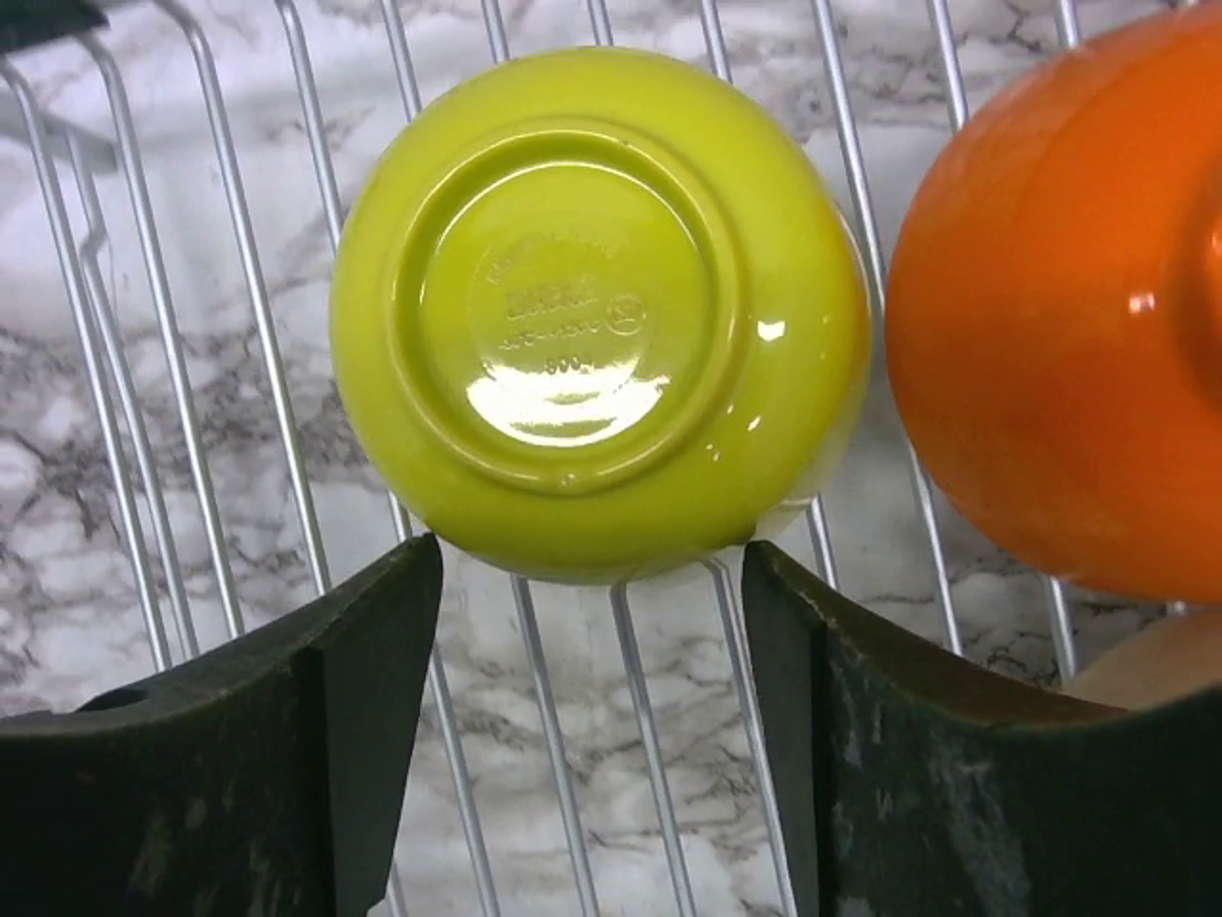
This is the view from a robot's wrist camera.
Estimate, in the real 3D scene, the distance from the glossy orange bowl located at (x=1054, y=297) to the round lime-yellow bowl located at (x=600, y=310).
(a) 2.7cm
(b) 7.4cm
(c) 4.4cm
b
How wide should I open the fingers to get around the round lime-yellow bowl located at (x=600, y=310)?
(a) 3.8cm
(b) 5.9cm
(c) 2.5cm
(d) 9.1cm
d
